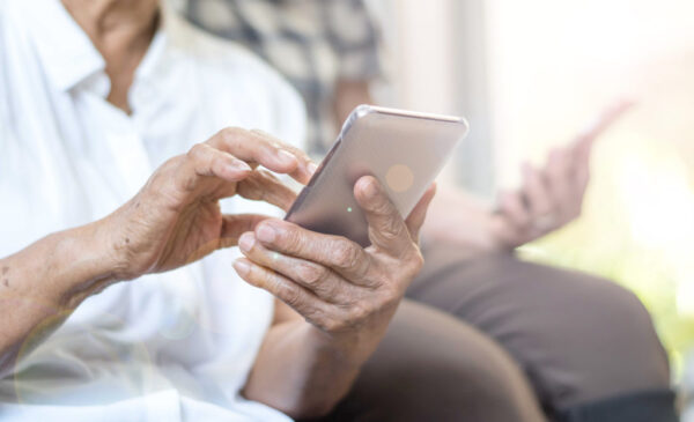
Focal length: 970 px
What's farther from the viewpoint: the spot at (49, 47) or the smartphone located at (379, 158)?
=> In this photo, of the spot at (49, 47) and the smartphone located at (379, 158), the more distant one is the spot at (49, 47).
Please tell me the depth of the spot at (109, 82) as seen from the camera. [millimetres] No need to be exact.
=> The camera is separated from the spot at (109, 82) by 703 millimeters.
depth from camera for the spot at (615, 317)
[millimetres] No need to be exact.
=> The spot at (615, 317) sits 807 millimeters from the camera.
